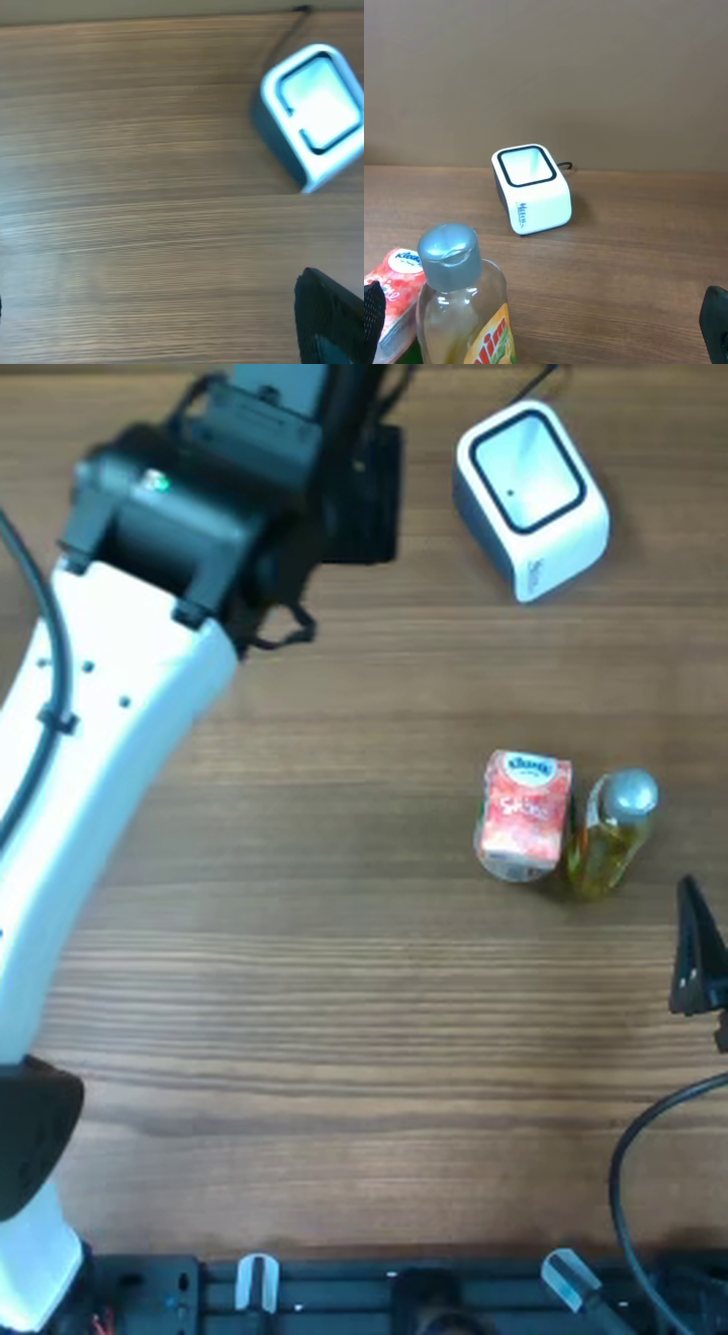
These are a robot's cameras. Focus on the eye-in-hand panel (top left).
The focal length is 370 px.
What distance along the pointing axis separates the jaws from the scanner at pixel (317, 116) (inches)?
Depth-wise, along the approach, the scanner at pixel (317, 116) lies in front of the fingers by 9.9 inches.

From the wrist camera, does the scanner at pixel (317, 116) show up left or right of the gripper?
Measured against the claw, the scanner at pixel (317, 116) lies right.

